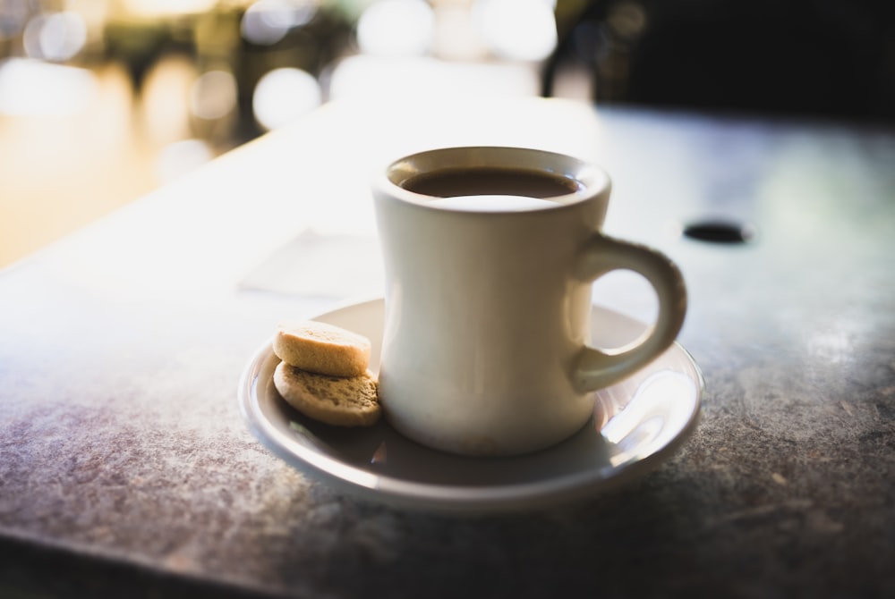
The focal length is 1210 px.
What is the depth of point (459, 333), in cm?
40.6
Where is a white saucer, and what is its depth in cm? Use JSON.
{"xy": [486, 482], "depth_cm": 40.6}
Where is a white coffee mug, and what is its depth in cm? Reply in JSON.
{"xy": [501, 297], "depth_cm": 39.9}
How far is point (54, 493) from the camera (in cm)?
41.4
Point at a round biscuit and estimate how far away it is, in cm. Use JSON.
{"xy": [329, 396], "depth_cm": 43.2}
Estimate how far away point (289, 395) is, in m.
0.42
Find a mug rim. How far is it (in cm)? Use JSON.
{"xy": [485, 158], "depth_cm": 44.9}
